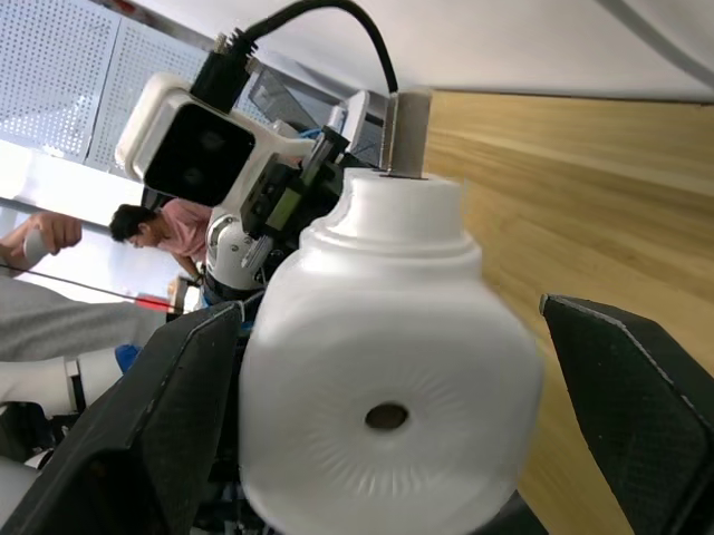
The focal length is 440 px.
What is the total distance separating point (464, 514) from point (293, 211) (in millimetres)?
143

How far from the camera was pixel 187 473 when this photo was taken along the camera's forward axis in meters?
0.074

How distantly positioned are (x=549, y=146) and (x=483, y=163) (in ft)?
0.283

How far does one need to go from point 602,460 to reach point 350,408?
4.9cm

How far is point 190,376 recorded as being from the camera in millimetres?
74

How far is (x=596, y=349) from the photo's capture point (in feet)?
0.272

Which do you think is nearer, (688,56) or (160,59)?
(688,56)

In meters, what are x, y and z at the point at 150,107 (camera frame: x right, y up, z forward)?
(-0.085, 0.065, 0.176)

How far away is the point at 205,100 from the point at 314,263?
0.131 meters

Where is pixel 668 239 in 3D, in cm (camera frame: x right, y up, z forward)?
(19.5, 1.8, 26.9)

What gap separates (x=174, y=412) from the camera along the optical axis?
6.7 centimetres

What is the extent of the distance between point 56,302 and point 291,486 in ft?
3.390

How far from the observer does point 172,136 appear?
178mm

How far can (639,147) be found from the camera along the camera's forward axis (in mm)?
304

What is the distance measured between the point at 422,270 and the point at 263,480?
5.3 centimetres

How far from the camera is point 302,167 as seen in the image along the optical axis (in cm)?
20.1

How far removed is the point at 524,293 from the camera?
0.357m

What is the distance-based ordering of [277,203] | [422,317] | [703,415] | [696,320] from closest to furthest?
[703,415] < [422,317] < [277,203] < [696,320]

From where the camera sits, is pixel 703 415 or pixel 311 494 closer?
pixel 703 415

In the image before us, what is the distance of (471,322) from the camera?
80 millimetres

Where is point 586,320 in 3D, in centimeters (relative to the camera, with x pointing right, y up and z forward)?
(4.7, -1.1, 8.8)

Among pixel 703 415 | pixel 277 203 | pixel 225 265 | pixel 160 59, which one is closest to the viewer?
pixel 703 415

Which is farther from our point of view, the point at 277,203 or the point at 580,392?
the point at 277,203
